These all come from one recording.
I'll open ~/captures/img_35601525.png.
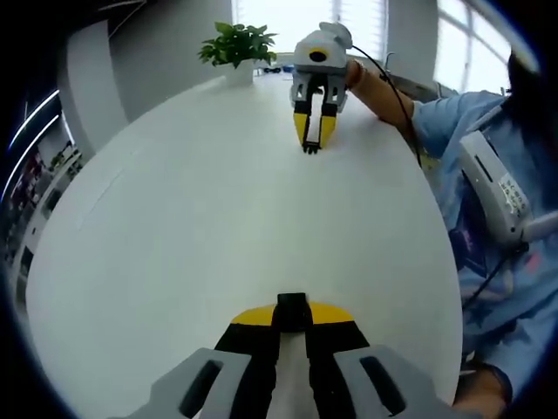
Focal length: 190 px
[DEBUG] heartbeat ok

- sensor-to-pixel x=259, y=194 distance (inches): 7.7
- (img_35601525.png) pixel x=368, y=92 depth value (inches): 11.0
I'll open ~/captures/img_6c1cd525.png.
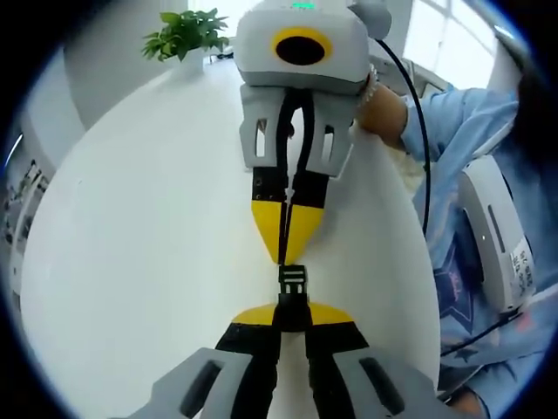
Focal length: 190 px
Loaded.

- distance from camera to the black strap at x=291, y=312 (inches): 4.5
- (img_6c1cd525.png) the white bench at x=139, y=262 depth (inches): 5.2
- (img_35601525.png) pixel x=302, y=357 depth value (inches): 3.9
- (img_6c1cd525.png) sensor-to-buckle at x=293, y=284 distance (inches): 5.2
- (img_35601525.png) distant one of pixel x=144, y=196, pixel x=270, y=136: pixel x=270, y=136
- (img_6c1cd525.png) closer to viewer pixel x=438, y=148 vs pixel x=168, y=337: pixel x=168, y=337
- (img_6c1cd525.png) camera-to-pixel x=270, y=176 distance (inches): 4.9
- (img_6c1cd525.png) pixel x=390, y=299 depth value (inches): 4.9
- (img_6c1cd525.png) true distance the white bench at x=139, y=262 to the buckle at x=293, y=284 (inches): 5.8
